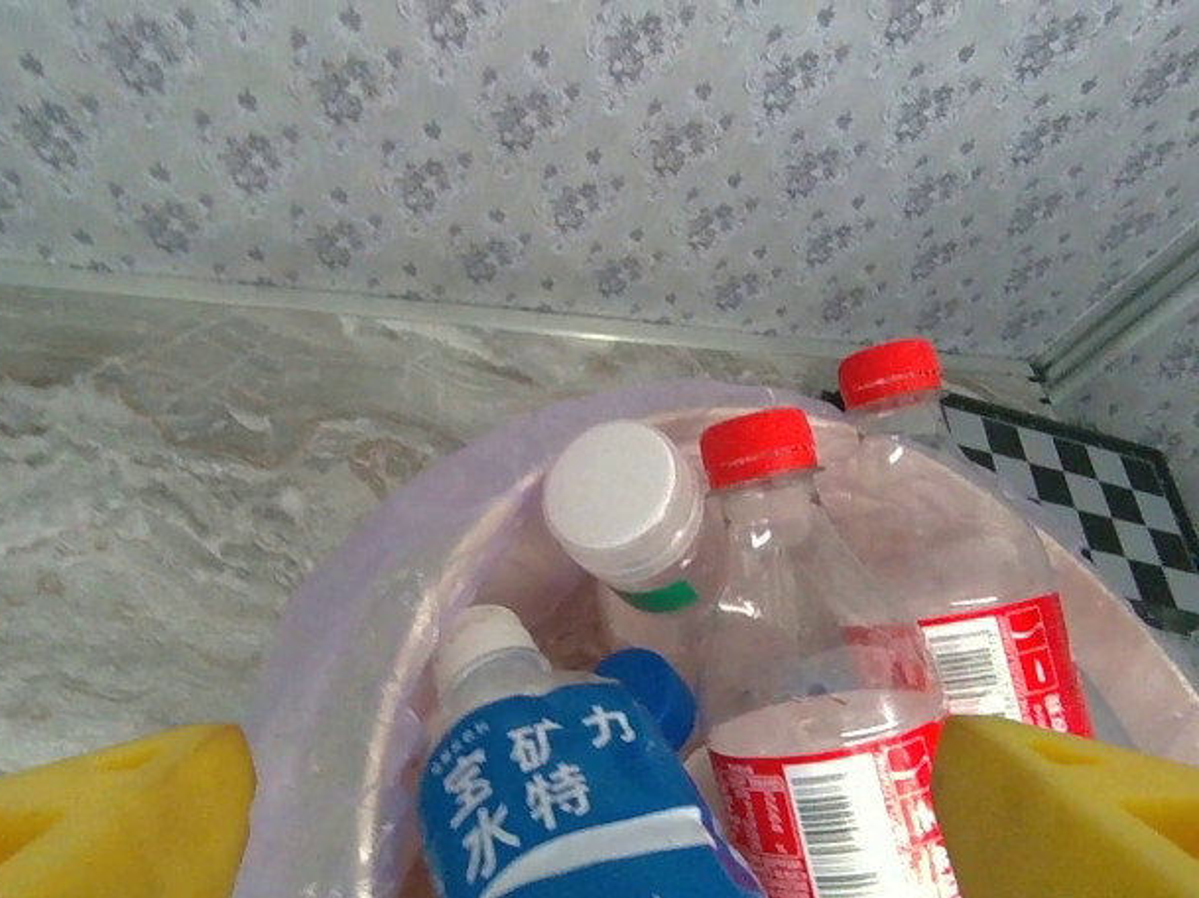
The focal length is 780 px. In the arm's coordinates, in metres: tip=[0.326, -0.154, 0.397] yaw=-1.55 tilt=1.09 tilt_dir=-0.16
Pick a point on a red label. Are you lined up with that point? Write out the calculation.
Red label: pixel (833, 828)
Going straight down, the gripper lands at: (471, 860)
Error right in the image: about 0.080 m
Error up in the image: about 0.009 m
Image right, in the arm's axes = (cos(yaw), sin(yaw)) = (cos(-1.55), sin(-1.55)) = (0.021, -1.000)
Image up, in the arm's axes = (-sin(yaw), cos(yaw)) = (1.000, 0.021)
Move = error right * image right + error up * image up = 0.080 * (0.021, -1.000) + 0.009 * (1.000, 0.021) = (0.011, -0.080) m
New position = tip + move = (0.326, -0.154) + (0.011, -0.080) = (0.337, -0.234) m
Length of the move = sqrt(0.011^2 + (-0.080)^2) = 0.081 m
Lined up (within 0.02 m)? 0.081 >= 0.02, so no
